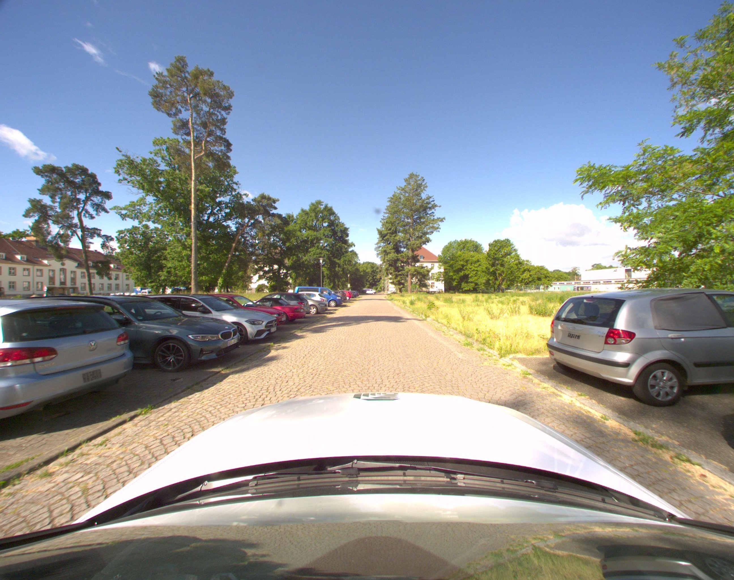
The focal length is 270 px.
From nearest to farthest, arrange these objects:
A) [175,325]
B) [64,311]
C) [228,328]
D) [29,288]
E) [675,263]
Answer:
[64,311] < [175,325] < [228,328] < [675,263] < [29,288]

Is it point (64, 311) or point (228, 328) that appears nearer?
point (64, 311)

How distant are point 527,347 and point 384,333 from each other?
443cm

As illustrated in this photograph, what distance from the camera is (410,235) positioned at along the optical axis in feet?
217

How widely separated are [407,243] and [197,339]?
2352 inches

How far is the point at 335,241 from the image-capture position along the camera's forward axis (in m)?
76.8

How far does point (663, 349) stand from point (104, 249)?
216 feet

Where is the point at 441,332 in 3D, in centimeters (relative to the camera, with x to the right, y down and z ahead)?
(250, 160, 995)

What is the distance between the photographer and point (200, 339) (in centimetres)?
556

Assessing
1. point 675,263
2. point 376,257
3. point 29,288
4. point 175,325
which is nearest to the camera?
point 175,325

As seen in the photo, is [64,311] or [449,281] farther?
[449,281]

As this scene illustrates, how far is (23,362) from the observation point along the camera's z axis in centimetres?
297

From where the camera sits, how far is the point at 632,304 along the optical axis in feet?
12.4

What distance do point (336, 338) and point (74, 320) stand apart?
5.79m

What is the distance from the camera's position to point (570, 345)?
14.5 ft

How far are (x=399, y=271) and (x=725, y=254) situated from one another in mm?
62863

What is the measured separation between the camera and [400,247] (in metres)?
67.8

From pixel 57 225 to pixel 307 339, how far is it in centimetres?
5901

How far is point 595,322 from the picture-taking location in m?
3.98

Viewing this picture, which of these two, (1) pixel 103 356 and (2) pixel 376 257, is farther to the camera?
(2) pixel 376 257

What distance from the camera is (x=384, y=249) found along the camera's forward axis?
6630cm

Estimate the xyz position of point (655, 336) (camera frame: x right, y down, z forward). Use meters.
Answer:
(3.74, 0.62, 3.62)

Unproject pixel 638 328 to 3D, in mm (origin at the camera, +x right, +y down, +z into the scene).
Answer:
(3551, 524, 3665)
